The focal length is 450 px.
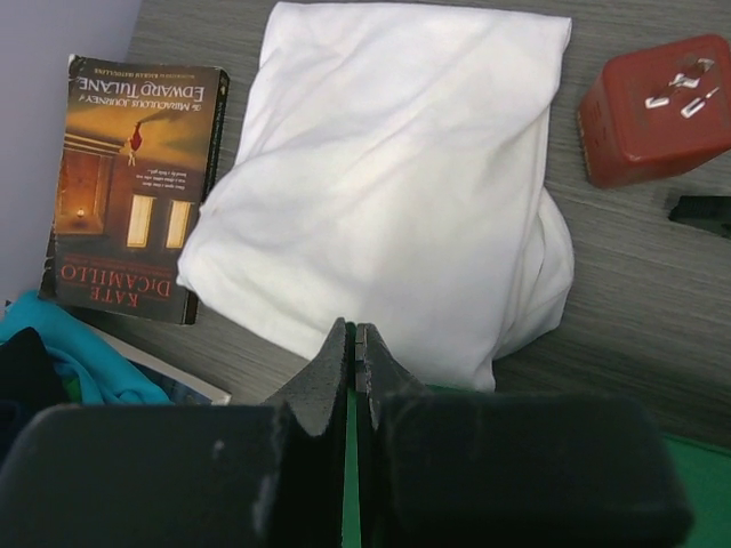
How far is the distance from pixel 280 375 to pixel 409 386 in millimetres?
252

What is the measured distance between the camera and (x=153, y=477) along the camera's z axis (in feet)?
0.101

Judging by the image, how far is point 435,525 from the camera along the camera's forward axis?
3.2 centimetres

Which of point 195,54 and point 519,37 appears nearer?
point 519,37

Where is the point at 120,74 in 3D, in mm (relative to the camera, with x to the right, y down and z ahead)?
(-195, -160, 352)

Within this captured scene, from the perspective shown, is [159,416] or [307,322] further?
[307,322]

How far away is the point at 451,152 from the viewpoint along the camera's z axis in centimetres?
27.6

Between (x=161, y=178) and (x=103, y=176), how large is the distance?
53 mm

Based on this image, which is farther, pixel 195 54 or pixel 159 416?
pixel 195 54

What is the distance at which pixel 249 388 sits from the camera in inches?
13.17

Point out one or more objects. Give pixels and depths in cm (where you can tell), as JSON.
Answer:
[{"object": "folded cream-white t-shirt", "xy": [400, 194], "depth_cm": 28.0}, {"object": "green strip", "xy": [351, 458]}]

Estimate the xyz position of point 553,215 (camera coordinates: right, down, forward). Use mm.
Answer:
(113, -37, 271)

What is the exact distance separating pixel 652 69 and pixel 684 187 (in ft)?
0.269

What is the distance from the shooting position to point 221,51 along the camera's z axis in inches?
13.87

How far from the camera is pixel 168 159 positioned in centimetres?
34.3

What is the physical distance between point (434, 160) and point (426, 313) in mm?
95

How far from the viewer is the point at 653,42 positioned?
0.877ft

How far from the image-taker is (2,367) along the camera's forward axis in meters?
0.291
